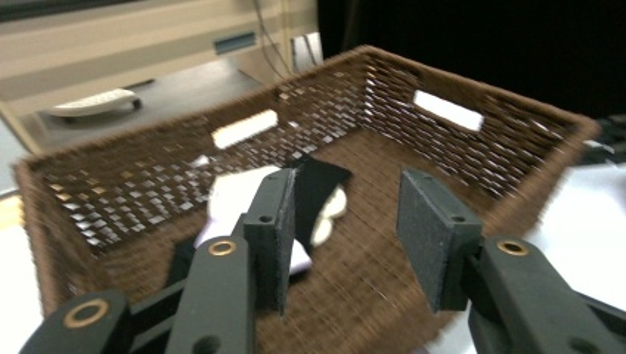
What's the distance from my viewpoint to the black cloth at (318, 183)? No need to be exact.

35 cm

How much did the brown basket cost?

The photo doesn't show what the basket cost, so I can't tell.

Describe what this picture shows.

A dark two-fingered gripper is held over a brown woven basket with a few black and pale cloth items inside, with a grey surface and a dark area behind it.

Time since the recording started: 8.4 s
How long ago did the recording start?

The recording started 8.4 seconds ago.

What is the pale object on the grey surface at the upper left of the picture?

It looks like a white computer keyboard, though it is blurry.

